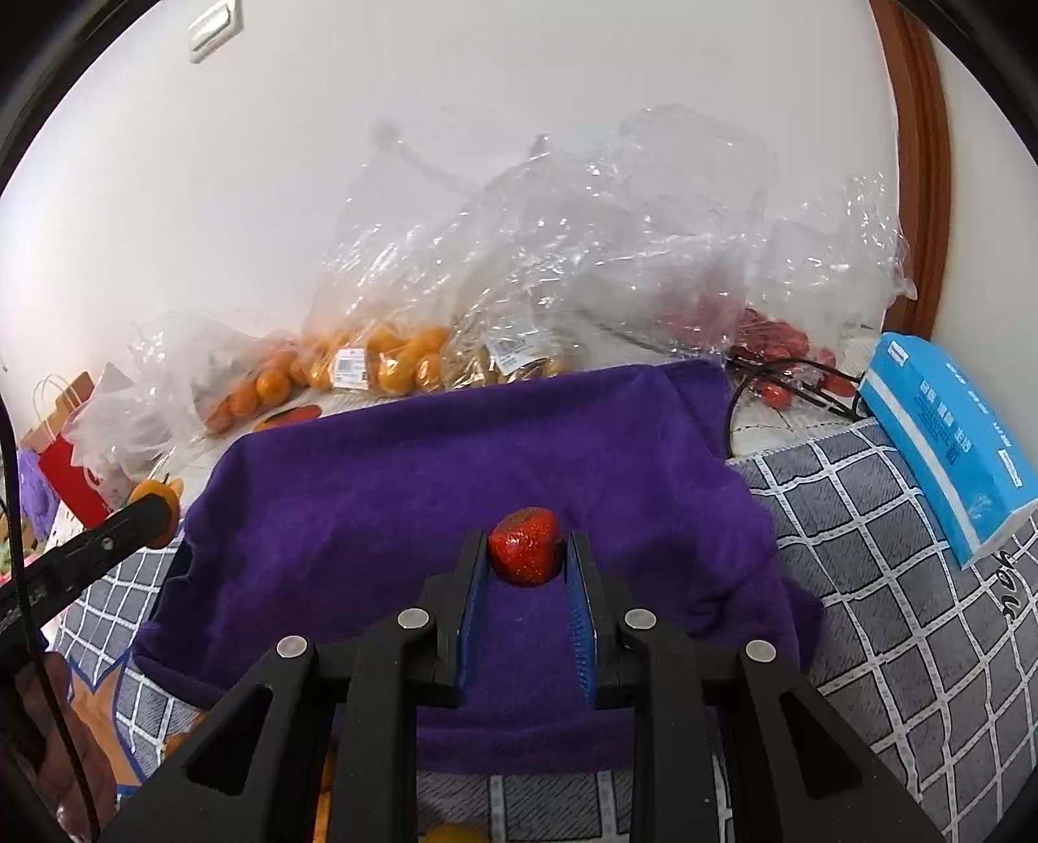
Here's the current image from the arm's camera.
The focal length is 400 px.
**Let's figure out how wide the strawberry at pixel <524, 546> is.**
2.1 cm

